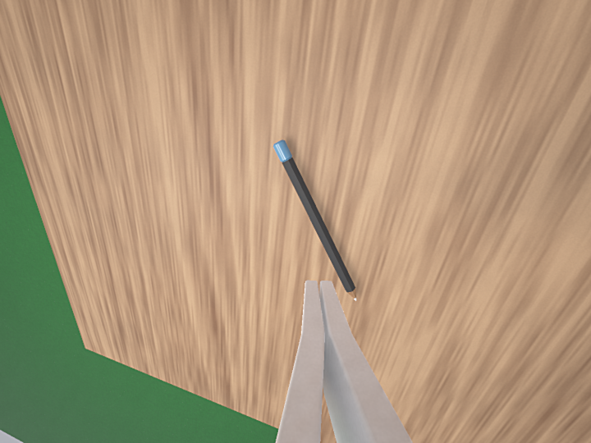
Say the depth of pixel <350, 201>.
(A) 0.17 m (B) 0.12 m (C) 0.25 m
(A)
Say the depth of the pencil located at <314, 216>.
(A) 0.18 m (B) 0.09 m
(A)
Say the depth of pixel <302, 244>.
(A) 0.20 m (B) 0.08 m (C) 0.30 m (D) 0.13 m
(A)
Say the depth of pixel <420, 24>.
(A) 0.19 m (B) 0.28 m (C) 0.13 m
(C)
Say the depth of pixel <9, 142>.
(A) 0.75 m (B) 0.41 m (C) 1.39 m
(C)
